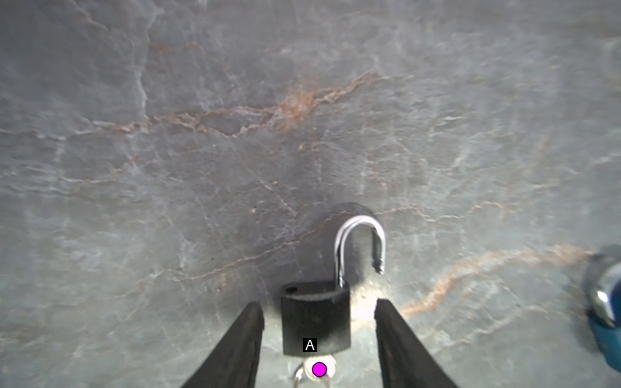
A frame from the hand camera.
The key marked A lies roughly 37 mm from the fingertips.
